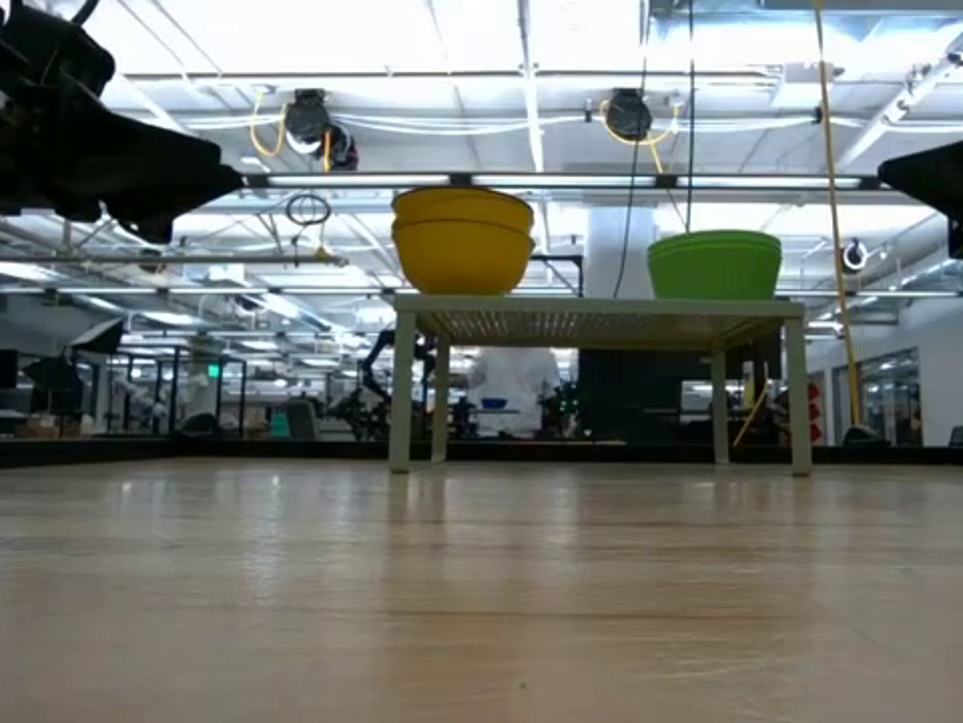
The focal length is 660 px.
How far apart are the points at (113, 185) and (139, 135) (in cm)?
3.1
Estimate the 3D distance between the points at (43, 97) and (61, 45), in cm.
6.1
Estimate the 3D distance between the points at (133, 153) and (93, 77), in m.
0.094
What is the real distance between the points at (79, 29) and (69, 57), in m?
0.017
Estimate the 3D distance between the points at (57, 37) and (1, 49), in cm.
7.1
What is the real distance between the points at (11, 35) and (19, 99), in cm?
6.2
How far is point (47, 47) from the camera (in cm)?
36.6
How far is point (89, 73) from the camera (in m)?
0.400
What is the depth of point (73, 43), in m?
0.381
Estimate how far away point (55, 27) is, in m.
0.367
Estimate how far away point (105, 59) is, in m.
0.408
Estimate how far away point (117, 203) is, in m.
0.416
